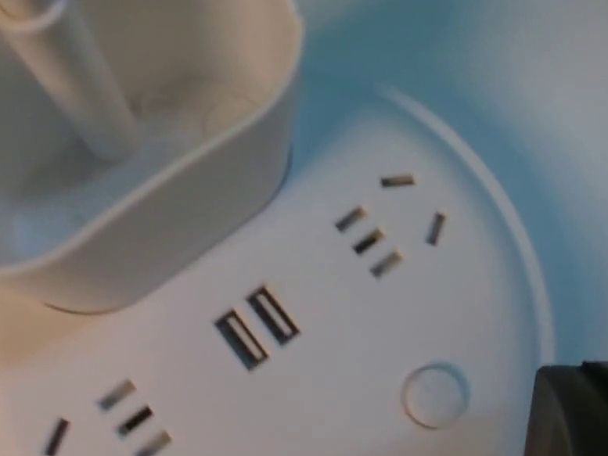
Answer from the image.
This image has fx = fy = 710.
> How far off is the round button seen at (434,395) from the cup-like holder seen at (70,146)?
That's roughly 3.5 inches.
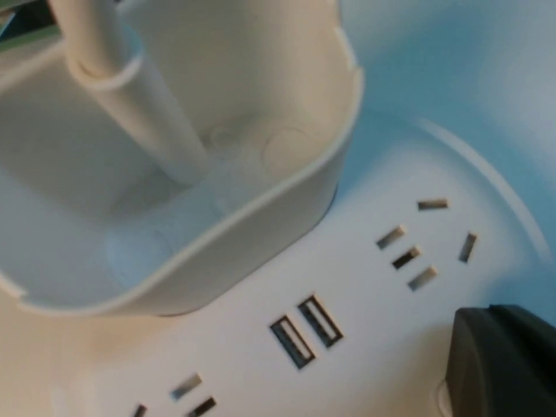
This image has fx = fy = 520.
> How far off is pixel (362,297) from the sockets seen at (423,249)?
That's roughly 0.7 inches.
